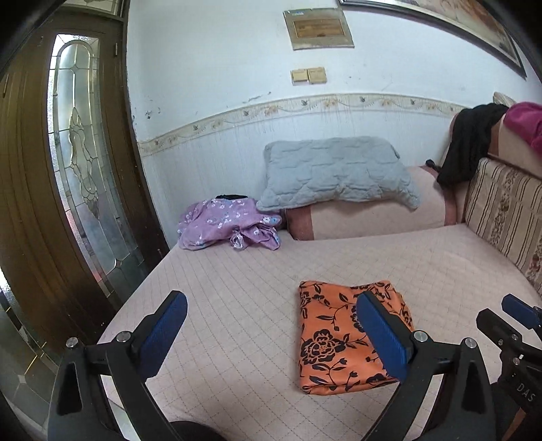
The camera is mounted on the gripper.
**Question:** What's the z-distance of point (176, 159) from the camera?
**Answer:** 41.9 in

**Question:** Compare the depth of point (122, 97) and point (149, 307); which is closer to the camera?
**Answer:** Point (149, 307)

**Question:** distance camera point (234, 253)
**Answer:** 30.0 in

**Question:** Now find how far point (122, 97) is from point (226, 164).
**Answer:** 31.4 in

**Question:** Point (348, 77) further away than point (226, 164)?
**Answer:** No

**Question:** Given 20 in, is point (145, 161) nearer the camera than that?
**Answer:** No

